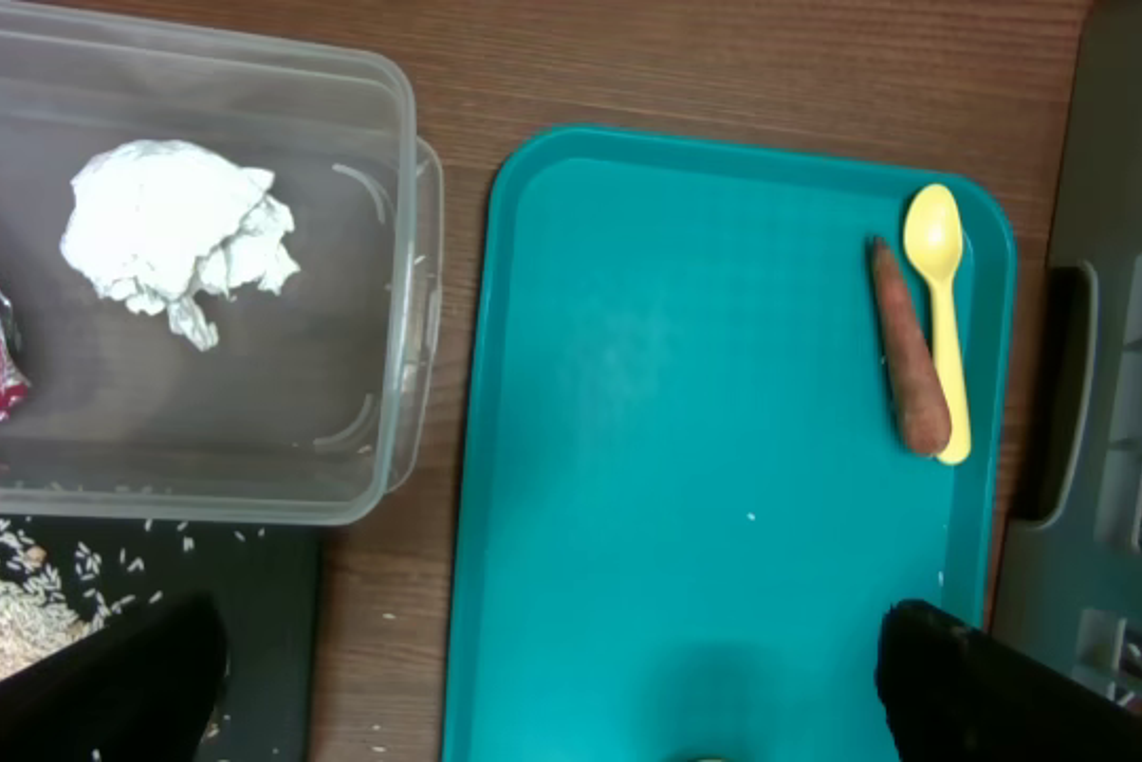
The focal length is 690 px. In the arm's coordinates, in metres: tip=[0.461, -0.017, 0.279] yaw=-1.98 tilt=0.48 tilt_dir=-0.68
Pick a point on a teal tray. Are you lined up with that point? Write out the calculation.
Teal tray: at (705, 521)
Going straight down, the gripper lands at: (480, 446)
Gap right in the picture ≈ 0.127 m
Gap up in the picture ≈ -0.043 m
Picture right, in the arm's axes = (cos(yaw), sin(yaw)) = (cos(-1.98), sin(-1.98)) = (-0.398, -0.917)
Picture up, in the arm's axes = (-sin(yaw), cos(yaw)) = (0.917, -0.398)
Move = gap right · picture right + gap up · picture up = 0.127 · (-0.398, -0.917) + (-0.043) · (0.917, -0.398) = (-0.090, -0.099) m
Goal = tip + move = (0.461, -0.017) + (-0.090, -0.099) = (0.371, -0.116) m
Distance to move = √((-0.090)² + (-0.099)²) = 0.134 m
Lined up (within 0.02 m)? 0.134 ≥ 0.02, so no
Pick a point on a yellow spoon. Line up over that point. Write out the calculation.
Yellow spoon: at (935, 246)
Going straight down, the gripper lands at: (480, 446)
Gap right in the picture ≈ 0.256 m
Gap up in the picture ≈ 0.114 m
Picture right, in the arm's axes = (cos(yaw), sin(yaw)) = (cos(-1.98), sin(-1.98)) = (-0.398, -0.917)
Picture up, in the arm's axes = (-sin(yaw), cos(yaw)) = (0.917, -0.398)
Move = gap right · picture right + gap up · picture up = 0.256 · (-0.398, -0.917) + 0.114 · (0.917, -0.398) = (0.003, -0.280) m
Goal = tip + move = (0.461, -0.017) + (0.003, -0.280) = (0.464, -0.297) m
Distance to move = √(0.003² + (-0.280)²) = 0.280 m
Lined up already (within 0.02 m)? 0.280 ≥ 0.02, so no
